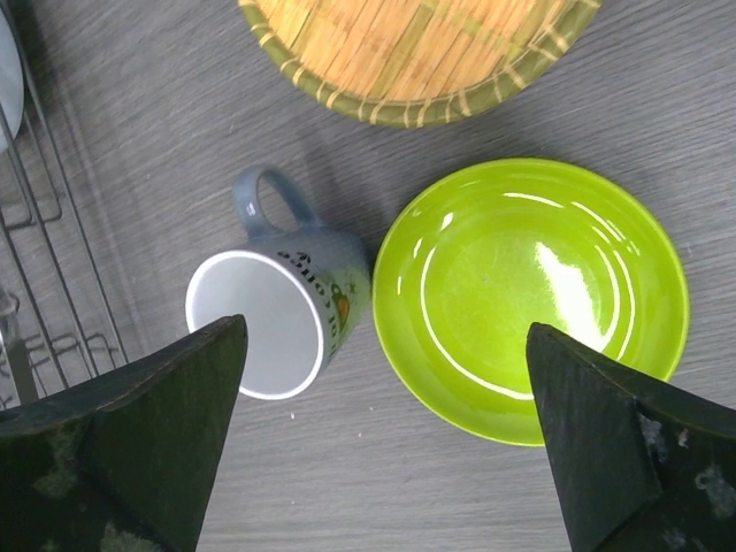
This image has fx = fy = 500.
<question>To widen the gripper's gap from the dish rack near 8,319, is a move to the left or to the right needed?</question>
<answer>right</answer>
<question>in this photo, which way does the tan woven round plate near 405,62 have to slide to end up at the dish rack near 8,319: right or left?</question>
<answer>left</answer>
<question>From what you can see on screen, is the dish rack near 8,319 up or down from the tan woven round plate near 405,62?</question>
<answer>down</answer>
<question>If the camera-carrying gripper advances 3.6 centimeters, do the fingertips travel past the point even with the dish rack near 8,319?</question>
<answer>No.</answer>
